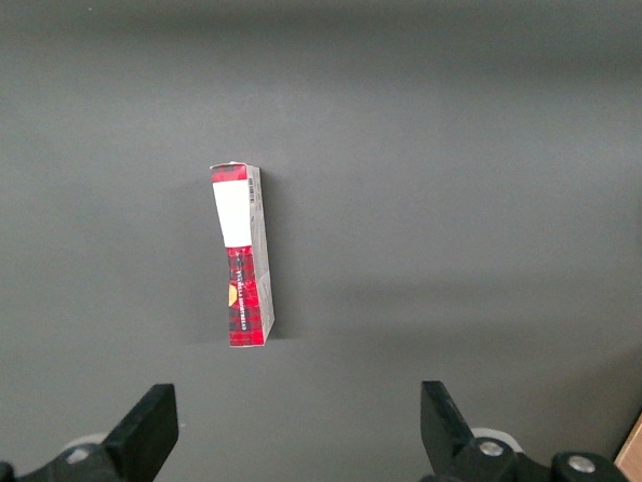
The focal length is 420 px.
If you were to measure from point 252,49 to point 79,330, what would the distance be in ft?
1.417

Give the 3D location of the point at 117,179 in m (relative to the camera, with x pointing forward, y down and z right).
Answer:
(0.535, -0.077, -0.258)

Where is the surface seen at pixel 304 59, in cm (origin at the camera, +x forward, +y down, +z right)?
(51.0, -21.8, -2.0)

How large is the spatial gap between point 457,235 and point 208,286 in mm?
334

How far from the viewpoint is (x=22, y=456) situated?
60.2cm

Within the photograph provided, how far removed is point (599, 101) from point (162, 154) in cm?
54.6

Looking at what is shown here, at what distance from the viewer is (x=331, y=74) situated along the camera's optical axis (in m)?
0.513

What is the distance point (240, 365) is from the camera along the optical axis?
0.572 metres

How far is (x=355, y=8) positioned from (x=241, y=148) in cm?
21.4

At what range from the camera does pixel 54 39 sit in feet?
1.674

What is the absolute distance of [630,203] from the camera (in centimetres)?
53.4

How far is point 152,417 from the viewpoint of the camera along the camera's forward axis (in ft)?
0.393

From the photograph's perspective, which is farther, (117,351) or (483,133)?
(117,351)

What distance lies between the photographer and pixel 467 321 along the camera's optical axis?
1.832 ft

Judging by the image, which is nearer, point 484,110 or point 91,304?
point 484,110

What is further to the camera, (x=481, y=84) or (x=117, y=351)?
(x=117, y=351)

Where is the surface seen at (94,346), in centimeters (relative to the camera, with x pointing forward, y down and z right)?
(56.9, 14.4, -30.9)

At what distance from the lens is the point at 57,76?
20.37 inches

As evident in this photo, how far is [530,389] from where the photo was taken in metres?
0.572

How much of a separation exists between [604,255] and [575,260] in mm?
39

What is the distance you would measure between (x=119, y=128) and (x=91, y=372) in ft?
1.092
